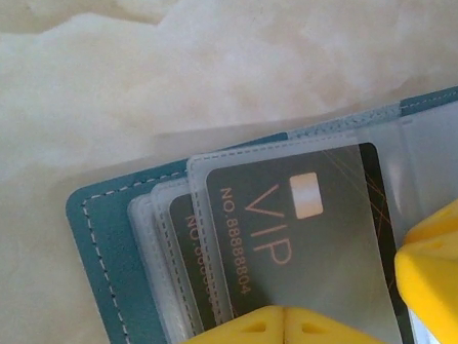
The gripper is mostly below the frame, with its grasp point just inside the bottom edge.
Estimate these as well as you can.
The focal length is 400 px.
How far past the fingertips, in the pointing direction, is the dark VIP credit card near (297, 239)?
2.0 cm
